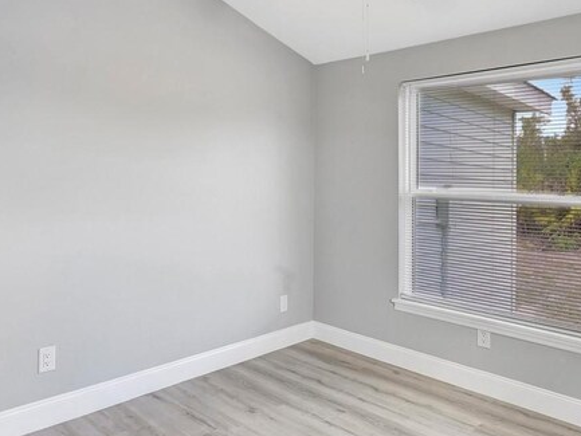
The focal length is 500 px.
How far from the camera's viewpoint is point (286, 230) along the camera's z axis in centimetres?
392

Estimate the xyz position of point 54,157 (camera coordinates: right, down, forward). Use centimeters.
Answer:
(-123, -32, 269)

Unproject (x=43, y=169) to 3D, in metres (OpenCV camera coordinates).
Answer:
(-1.27, -0.25, 2.66)

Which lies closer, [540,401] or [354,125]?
[540,401]

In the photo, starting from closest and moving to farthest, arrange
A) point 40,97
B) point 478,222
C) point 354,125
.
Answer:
point 40,97
point 478,222
point 354,125

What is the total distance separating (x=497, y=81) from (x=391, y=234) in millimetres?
1212

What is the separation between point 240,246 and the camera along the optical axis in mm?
3609

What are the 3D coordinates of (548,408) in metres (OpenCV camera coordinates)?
(1.45, 1.07, 2.77)

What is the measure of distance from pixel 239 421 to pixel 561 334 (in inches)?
71.8

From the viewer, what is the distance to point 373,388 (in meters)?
3.18

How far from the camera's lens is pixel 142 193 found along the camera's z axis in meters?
3.05

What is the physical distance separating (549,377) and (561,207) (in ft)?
3.14

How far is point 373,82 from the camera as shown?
3601 mm

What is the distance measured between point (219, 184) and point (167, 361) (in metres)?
1.20

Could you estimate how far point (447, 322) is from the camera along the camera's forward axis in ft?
10.6

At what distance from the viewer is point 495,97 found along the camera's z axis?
2999 millimetres

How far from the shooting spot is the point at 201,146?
131 inches

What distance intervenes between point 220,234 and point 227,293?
1.38 feet

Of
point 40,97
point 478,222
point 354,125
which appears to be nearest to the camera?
point 40,97

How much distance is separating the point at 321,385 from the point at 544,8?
99.6 inches

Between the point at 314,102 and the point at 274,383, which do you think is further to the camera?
the point at 314,102

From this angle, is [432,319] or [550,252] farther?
[432,319]

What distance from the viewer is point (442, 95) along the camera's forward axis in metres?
3.28
